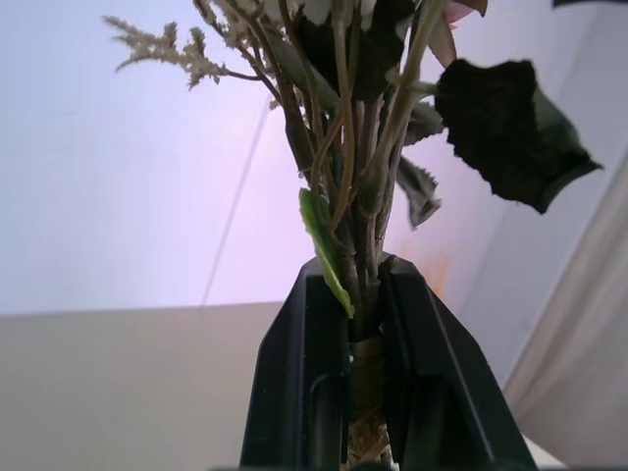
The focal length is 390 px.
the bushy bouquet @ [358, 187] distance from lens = 7.2cm.
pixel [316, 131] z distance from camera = 7.2cm.
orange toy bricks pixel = Not in the image.
